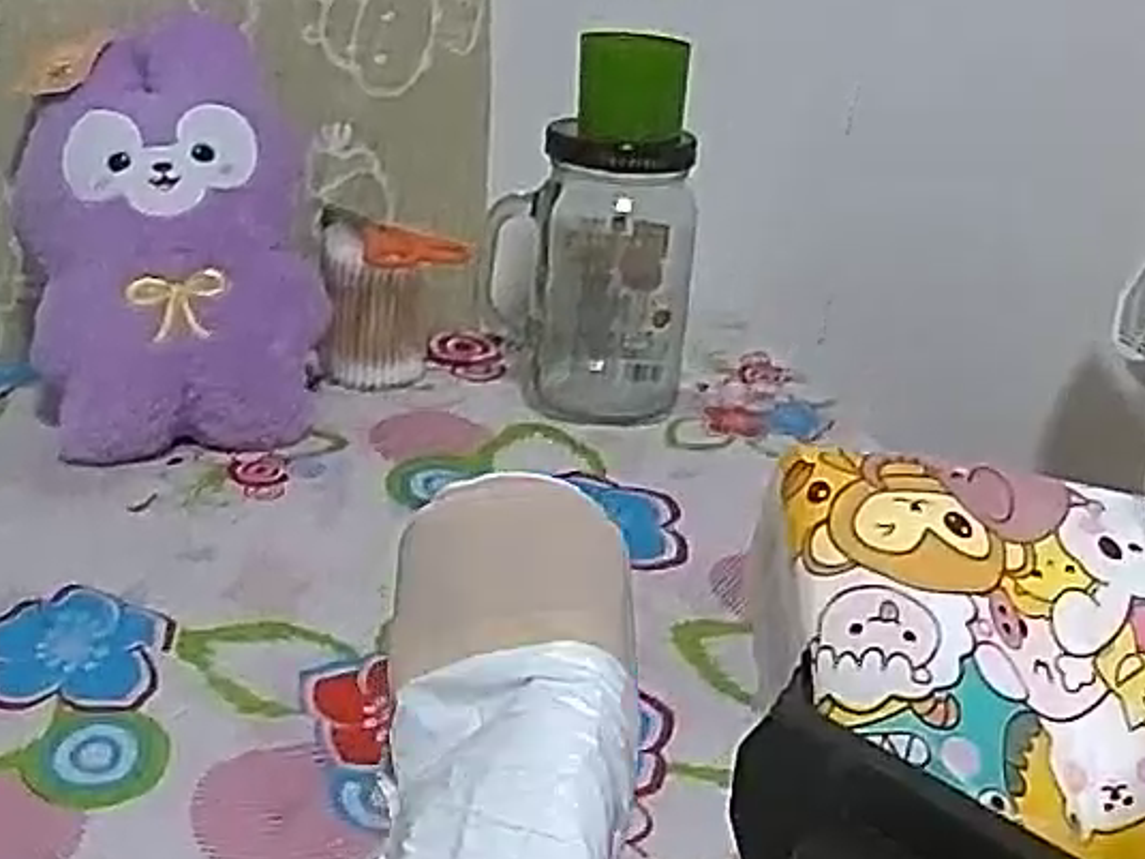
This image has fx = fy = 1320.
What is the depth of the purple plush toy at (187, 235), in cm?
62.8
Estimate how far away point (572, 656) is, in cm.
13.3
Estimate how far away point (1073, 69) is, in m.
0.749
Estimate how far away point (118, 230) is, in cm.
57.0
